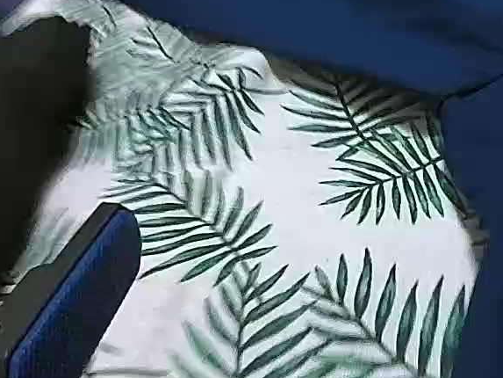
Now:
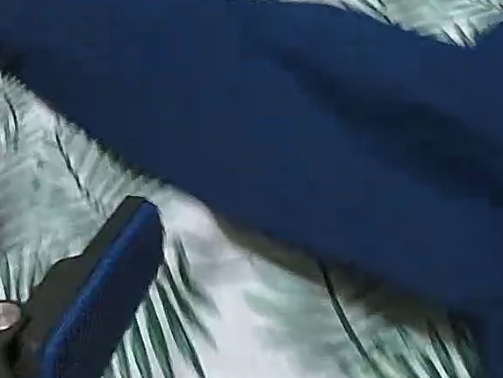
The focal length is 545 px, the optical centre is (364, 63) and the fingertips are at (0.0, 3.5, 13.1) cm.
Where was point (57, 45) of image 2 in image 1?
out of view
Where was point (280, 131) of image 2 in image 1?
[313, 8]
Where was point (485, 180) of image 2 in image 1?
[454, 32]
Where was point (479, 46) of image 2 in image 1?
out of view
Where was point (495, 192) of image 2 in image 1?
[470, 41]
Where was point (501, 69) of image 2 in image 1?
out of view
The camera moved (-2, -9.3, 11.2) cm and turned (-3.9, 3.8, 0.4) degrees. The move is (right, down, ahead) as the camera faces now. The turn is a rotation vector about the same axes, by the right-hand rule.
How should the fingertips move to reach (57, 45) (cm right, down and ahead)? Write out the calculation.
Same point in image 1: out of view, so can't triangulate
Depth by eye ≈ 30.2 cm
Right of the camera ≈ -19.2 cm
Down from the camera ≈ -1.2 cm
Offset = (right, down, depth) - fingertips = (-19.2, -1.2, 30.2) - (0.0, 3.5, 13.1) = (-19.2, -4.7, 17.1) cm
Between the fingers? no
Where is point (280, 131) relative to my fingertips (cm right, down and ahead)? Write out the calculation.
Same point in image 1: (313, 8)
Lens distortion: small
Without the rotation = (313, 8) rotated by (3.9, -3.8, -0.4) degrees = (275, -30)
Parallax in y = -30 - 131 = -161 px
Pixels from centre = -30 - 63 = -93 px
Depth = (focal length * move down - pixels from centre * move ahead) / parallax = (545 * (-9.3) - (-93) * 11.2) / (-161) = (-5068.5 - (-1041.6)) / (-161) = -4026.9 / (-161) = 25.0 cm
Right of the camera = (x - centre x) * depth / focal length = (280 - 364) * 25.0 / 545 = -3.9 cm
Down from the camera = (y - centre y) * depth / focal length = (131 - 63) * 25.0 / 545 = 3.1 cm
Offset = (right, down, depth) - fingertips = (-3.9, 3.1, 25.0) - (0.0, 3.5, 13.1) = (-3.9, -0.4, 11.9) cm
Between the fingers? no
